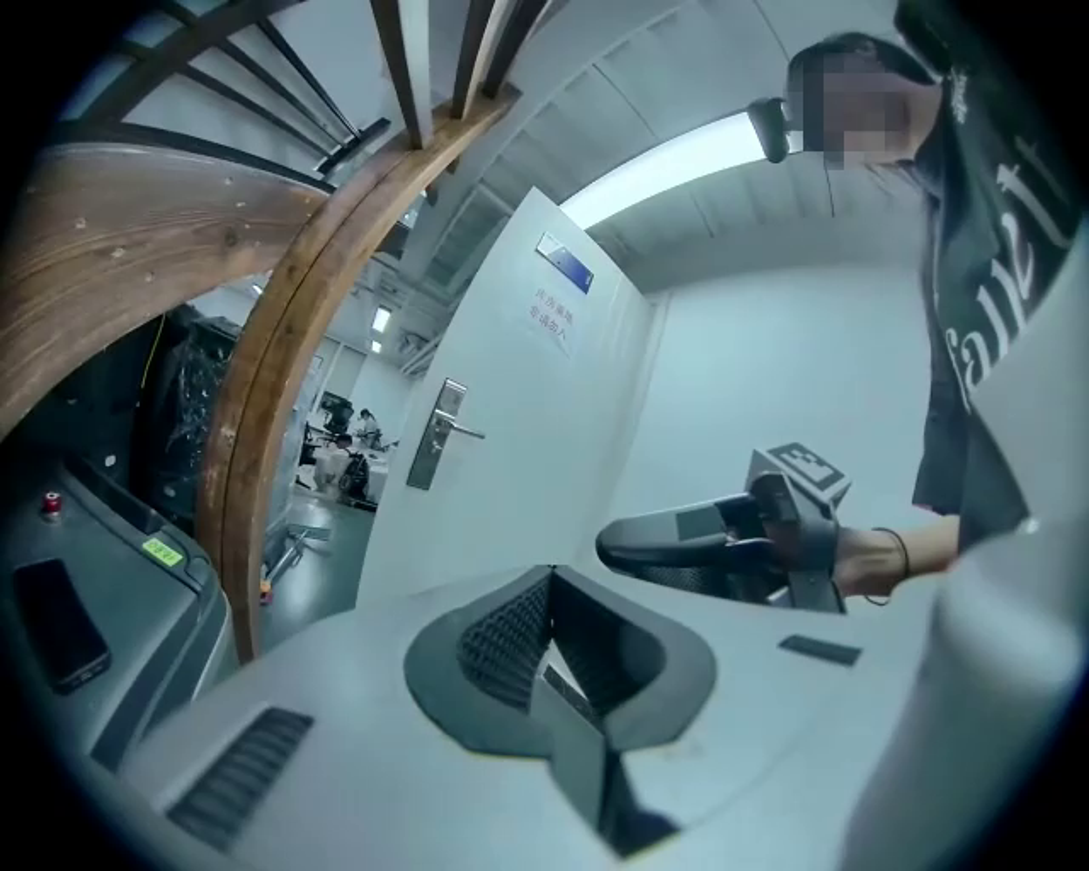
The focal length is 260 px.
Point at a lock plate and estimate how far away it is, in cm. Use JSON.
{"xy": [443, 438], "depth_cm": 75.7}
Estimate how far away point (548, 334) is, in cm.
94.6
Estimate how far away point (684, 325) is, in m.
1.178
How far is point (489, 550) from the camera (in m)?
0.898
